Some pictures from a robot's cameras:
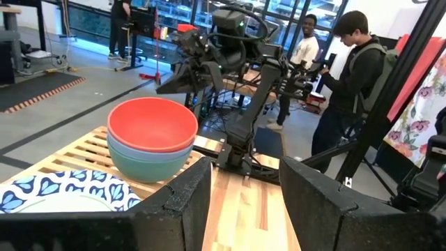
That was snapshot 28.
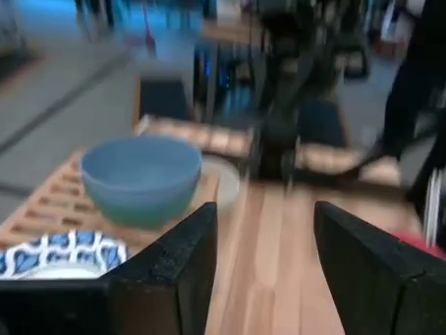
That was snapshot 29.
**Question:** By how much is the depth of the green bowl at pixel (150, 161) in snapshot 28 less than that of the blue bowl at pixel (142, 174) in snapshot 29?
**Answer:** 3.4 inches

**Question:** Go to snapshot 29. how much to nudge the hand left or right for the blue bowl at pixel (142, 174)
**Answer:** Left 5.7 inches

